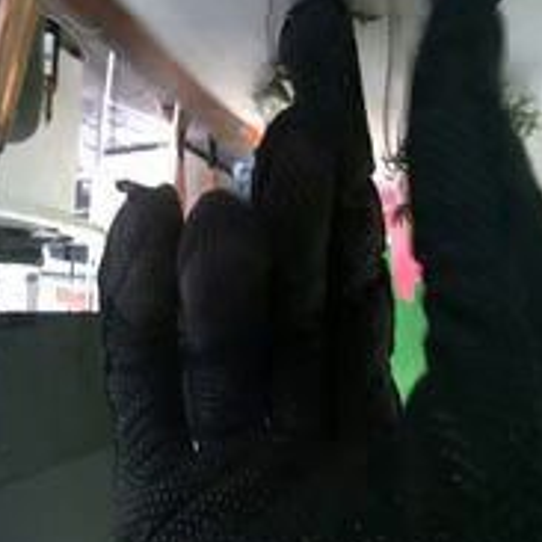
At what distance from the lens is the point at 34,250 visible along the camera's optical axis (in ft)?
2.11

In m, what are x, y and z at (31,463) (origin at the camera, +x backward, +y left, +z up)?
(-0.561, 0.397, -0.179)

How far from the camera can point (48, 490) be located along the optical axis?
0.58 m

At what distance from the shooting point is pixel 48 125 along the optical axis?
176.1 centimetres

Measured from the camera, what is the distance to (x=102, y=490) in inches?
25.99

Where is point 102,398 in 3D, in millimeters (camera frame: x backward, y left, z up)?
(-662, 330, -140)

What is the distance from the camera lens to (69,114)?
72.87 inches

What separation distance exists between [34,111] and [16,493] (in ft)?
2.24

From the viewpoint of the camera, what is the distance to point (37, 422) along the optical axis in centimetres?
57.2

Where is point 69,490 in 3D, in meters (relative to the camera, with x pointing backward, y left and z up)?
(-0.609, 0.361, -0.221)

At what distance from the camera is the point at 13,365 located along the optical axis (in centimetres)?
55.0

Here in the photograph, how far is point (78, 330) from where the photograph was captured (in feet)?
2.07

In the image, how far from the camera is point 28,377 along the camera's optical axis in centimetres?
56.4
